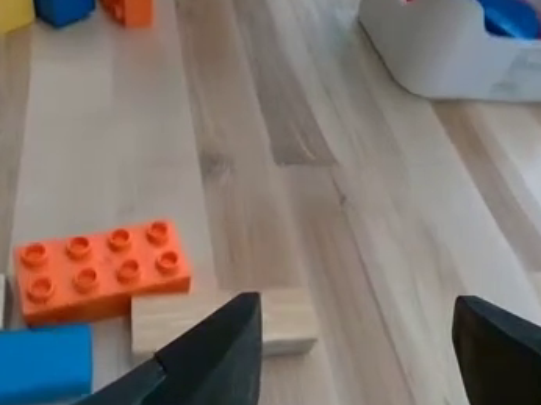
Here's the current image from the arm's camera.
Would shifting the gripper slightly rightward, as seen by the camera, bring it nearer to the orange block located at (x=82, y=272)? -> No
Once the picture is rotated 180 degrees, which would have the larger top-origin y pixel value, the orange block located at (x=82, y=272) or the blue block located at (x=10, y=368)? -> The orange block
